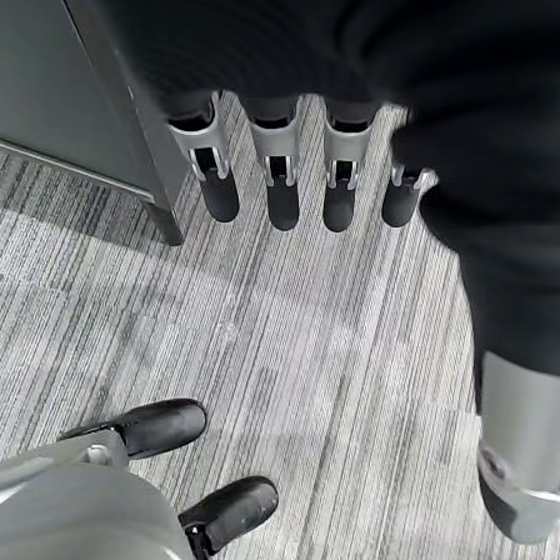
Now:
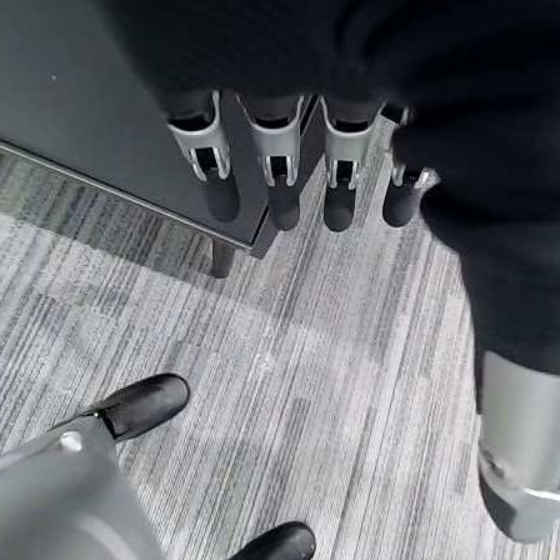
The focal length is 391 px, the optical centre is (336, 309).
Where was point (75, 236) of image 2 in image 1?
[21, 210]
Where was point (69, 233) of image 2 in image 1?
[15, 206]
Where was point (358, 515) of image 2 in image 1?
[332, 486]
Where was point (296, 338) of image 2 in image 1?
[261, 306]
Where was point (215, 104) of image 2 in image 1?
on the gripper
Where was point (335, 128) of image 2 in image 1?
on the gripper
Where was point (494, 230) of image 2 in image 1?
on the gripper
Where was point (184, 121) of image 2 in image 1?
on the gripper
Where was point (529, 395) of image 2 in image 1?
on the gripper
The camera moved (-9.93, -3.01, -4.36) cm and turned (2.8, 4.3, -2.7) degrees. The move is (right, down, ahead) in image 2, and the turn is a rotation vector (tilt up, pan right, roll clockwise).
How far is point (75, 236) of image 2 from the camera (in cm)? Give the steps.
Same point in image 1: (21, 210)
Lens distortion: small
Corrected for the turn = (21, 210) rotated by (-2.8, -4.3, 2.7) degrees = (-21, 208)
Parallax in x = -21 - 75 = -96 px
Pixels from centre = -21 - 336 = -357 px
Depth = (focal length * move right - pixels from centre * move ahead) / parallax = (391 * (-9.93) - (-357) * (-4.36)) / (-96) = (-3882.63 - 1556.52) / (-96) = -5439.15 / (-96) = 56.7 cm
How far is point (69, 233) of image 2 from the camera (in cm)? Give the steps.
Same point in image 1: (15, 206)
Lens distortion: small
Corrected for the turn = (15, 206) rotated by (-2.8, -4.3, 2.7) degrees = (-27, 204)
Parallax in x = -27 - 69 = -96 px
Pixels from centre = -27 - 336 = -363 px
Depth = (focal length * move right - pixels from centre * move ahead) / parallax = (391 * (-9.93) - (-363) * (-4.36)) / (-96) = (-3882.63 - 1582.68) / (-96) = -5465.31 / (-96) = 56.9 cm
